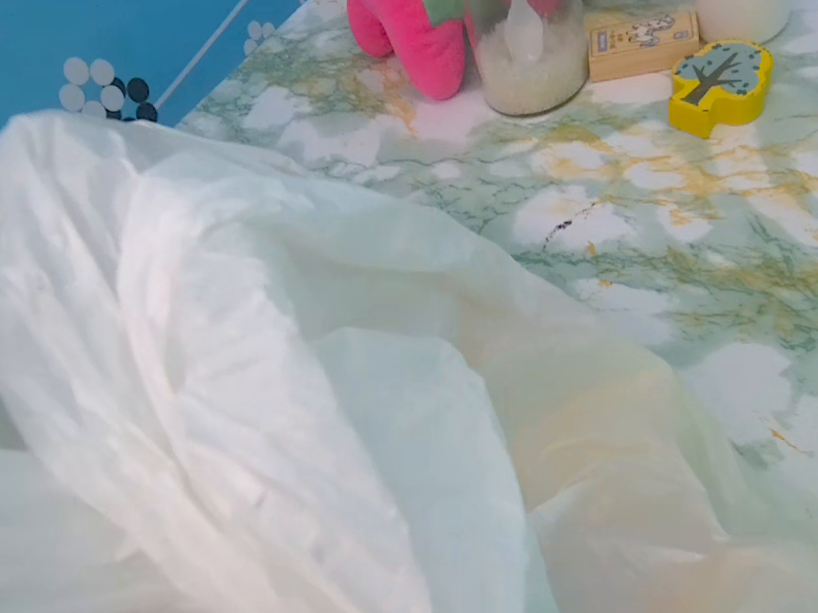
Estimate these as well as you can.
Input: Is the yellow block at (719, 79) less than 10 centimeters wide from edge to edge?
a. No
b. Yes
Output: b
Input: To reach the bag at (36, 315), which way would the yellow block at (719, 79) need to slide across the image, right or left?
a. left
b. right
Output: a
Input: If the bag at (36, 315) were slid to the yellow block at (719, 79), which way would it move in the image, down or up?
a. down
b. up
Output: b
